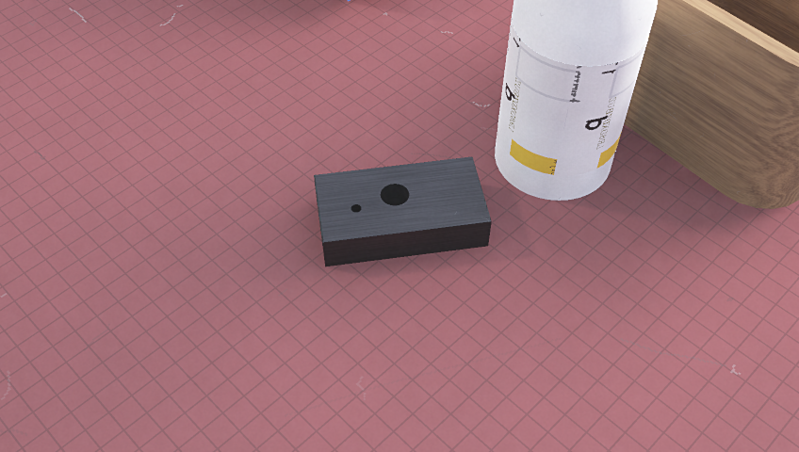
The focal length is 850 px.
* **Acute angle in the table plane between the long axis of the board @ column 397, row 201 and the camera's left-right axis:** 9°
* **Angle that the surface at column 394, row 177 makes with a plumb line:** 90°
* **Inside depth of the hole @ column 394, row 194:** 0.9 cm
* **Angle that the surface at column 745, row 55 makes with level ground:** 90°
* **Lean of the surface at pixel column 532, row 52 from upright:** 1°
